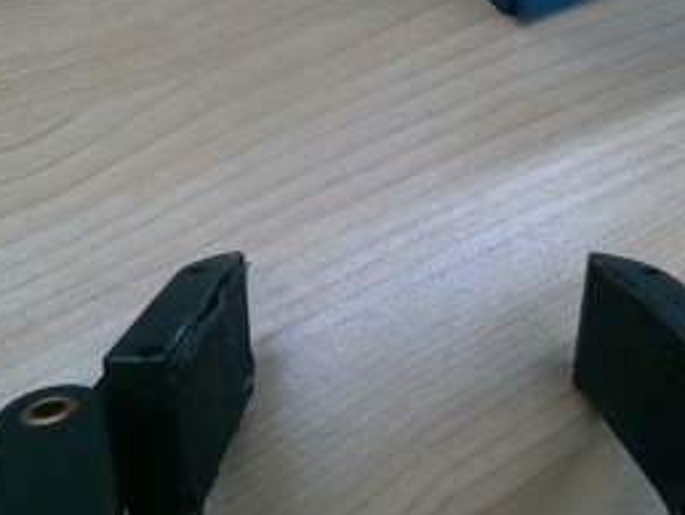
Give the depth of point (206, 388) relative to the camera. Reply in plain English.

Point (206, 388) is at a depth of 0.074 m.

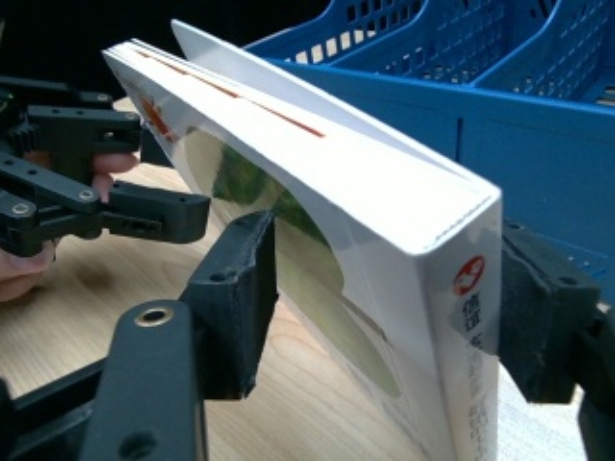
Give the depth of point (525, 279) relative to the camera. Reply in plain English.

Point (525, 279) is at a depth of 0.073 m.

